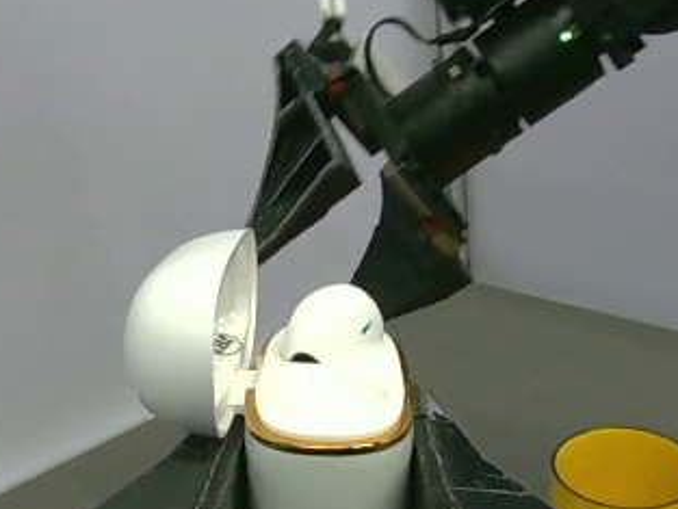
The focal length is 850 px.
how far away is pixel (588, 449) from the camera in this shot

54.6cm

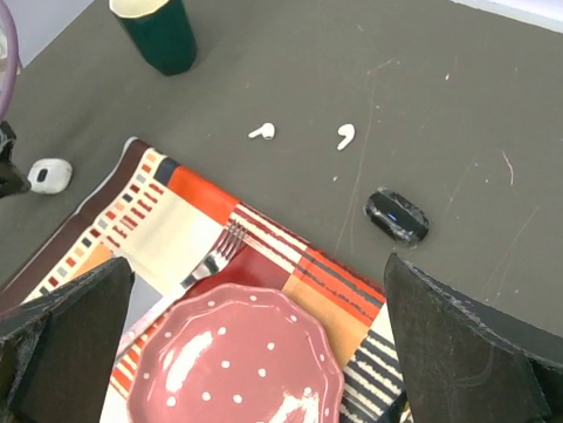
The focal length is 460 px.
how far away is pixel (232, 164) from the camera in this shot

54.2cm

